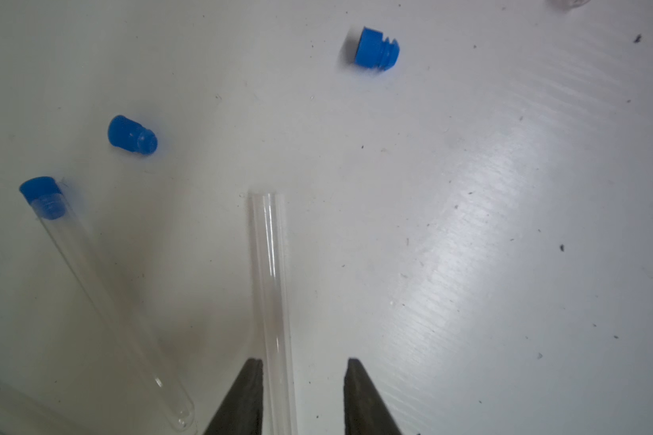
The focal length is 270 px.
(1) if the hand moves 5 inches straight ahead, does it still fall short of the tiny bright blue plastic stopper located at <41, 189>
(Y/N)
Solution: N
(2) How far is the test tube located at <107, 293> displaced sideways from the gripper fingers, in inches?
Solution: Looks like 4.7 inches left.
(3) Compute the lateral displacement of the tiny bright blue plastic stopper located at <41, 189> from the center of the fingertips. (Unit: inches)
Solution: Best guess: 5.9 inches left.
